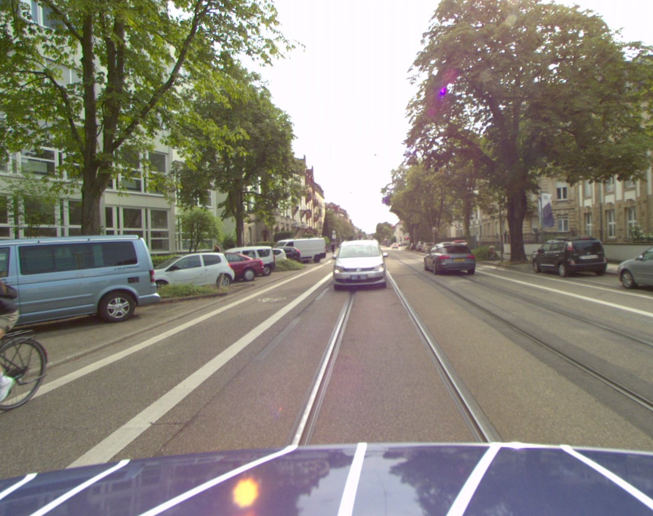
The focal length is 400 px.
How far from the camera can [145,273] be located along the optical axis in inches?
382

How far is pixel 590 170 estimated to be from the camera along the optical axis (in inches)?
684

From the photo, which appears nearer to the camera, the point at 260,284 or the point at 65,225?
the point at 260,284

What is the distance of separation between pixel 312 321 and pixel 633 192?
94.8 feet

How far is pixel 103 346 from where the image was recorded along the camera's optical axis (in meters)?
7.60

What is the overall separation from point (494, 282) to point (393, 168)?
57366 millimetres

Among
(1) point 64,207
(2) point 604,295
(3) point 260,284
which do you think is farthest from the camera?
(1) point 64,207

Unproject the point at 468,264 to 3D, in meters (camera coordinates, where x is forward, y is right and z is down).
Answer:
(15.94, 5.96, 0.27)

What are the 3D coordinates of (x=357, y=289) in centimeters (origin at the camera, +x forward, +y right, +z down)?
(1452, 120, 114)

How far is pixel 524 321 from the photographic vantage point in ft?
24.9

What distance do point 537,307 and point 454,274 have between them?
9.14 meters

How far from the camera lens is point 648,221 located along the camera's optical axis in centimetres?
2459

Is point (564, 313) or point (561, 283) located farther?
point (561, 283)

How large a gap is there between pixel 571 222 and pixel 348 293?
129 feet

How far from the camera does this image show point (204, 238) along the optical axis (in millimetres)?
31277

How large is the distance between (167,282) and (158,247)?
49.2 ft

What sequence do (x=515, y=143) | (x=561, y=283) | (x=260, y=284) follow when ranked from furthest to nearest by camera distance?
(x=515, y=143) → (x=260, y=284) → (x=561, y=283)

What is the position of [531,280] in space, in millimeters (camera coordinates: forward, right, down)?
(15251, 8318, 918)

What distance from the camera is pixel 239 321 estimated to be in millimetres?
9473

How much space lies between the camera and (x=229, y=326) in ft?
28.8

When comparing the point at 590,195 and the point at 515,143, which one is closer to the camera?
the point at 515,143

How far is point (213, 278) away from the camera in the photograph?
15.7 meters

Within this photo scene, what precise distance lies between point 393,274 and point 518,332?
42.3ft
